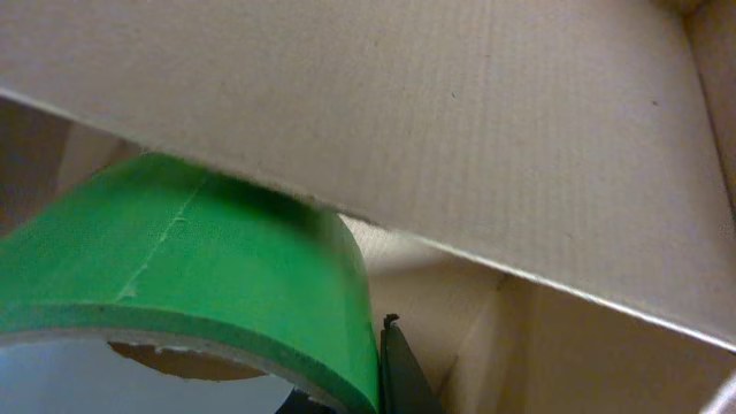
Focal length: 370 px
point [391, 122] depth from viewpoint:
3.1 in
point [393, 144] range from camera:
3.0 in
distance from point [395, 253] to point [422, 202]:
4.4 in
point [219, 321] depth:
2.2 in
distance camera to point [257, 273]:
2.6 in
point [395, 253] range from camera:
7.2 in
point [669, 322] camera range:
3.4 in
